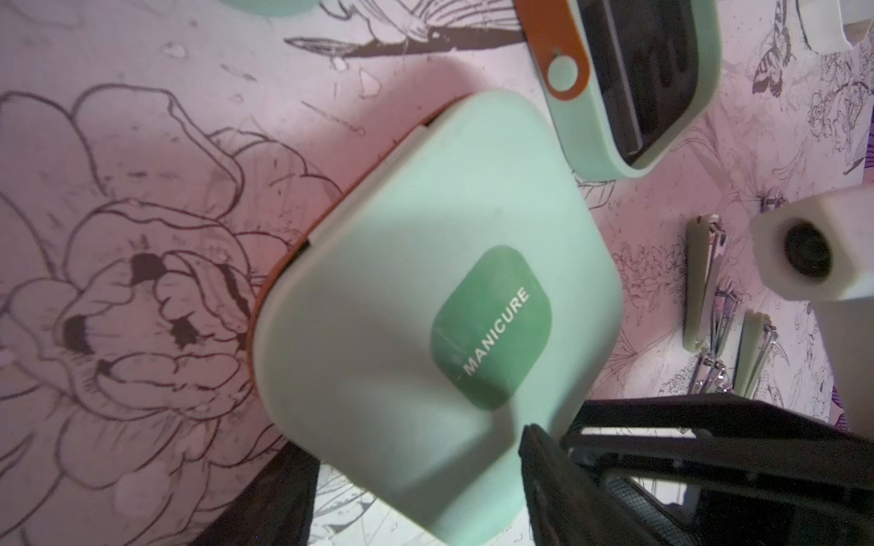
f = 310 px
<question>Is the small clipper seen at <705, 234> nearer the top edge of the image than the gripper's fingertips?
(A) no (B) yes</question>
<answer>B</answer>
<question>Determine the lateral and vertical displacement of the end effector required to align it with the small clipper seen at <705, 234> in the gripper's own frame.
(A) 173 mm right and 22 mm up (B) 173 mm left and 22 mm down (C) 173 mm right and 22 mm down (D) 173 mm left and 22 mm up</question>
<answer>A</answer>
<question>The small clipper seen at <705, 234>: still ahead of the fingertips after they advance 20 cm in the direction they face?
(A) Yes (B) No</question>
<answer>B</answer>
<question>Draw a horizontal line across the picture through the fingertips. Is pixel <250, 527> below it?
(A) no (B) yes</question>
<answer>B</answer>
